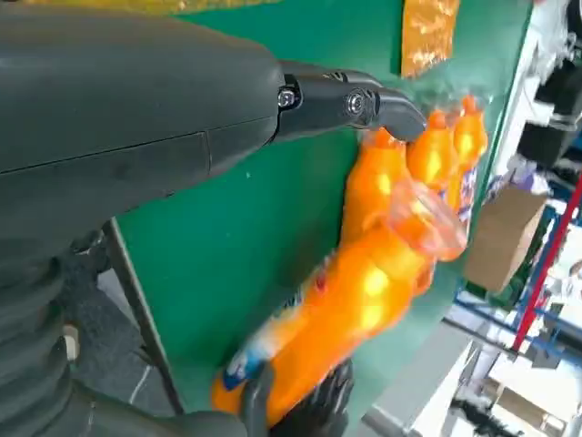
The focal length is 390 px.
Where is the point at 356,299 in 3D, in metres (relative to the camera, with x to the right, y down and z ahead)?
(0.063, 0.078, 0.368)

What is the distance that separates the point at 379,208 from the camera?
419 mm

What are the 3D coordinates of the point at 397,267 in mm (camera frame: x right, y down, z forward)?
(103, 47, 367)

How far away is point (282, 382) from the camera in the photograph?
14.99 inches

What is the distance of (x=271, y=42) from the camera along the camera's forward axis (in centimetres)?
31.2

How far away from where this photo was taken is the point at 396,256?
0.37 meters

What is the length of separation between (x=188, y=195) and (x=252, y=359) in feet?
0.59

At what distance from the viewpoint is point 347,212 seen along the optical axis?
45.4cm

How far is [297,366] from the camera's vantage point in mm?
378

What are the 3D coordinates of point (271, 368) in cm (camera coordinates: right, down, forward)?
(-1.8, 14.4, 37.8)

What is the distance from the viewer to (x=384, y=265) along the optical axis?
36.9cm

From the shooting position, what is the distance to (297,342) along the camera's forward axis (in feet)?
1.24

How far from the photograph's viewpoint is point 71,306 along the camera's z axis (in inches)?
42.43
